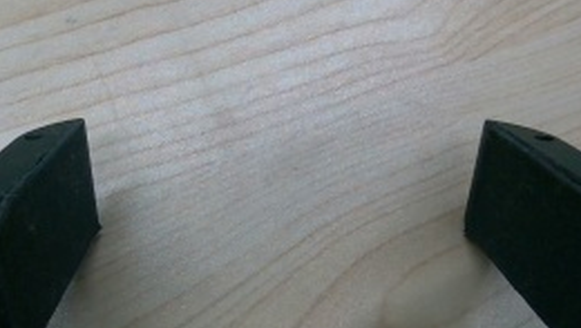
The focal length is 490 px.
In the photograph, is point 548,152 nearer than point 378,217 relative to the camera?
Yes

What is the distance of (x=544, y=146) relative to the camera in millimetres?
75

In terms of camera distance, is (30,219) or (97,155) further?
(97,155)

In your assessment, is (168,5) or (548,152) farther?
(168,5)

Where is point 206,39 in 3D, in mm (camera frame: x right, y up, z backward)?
(-21, 31, -119)

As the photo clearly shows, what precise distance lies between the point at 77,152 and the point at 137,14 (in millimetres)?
56

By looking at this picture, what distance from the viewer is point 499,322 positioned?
98 mm

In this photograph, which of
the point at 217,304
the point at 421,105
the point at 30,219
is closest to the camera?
the point at 30,219

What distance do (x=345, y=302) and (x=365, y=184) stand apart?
0.026 m

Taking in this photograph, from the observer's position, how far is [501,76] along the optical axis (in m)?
0.122

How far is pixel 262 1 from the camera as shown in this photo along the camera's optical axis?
12.5 cm

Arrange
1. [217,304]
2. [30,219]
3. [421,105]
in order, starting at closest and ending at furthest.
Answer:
1. [30,219]
2. [217,304]
3. [421,105]

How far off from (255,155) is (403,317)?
4.5cm

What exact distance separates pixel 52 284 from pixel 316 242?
0.052 metres

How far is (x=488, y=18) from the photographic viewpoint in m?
0.129

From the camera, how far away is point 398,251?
0.334 ft

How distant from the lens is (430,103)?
0.117 meters

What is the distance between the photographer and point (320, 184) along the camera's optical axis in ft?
0.349

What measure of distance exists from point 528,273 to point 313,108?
57 millimetres

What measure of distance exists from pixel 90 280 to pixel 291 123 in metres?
0.054

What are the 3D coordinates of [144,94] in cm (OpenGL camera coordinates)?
(-3.4, 1.6, -11.1)

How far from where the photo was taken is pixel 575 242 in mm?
65

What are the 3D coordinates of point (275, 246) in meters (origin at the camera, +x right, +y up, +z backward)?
(-0.003, -0.017, -0.100)
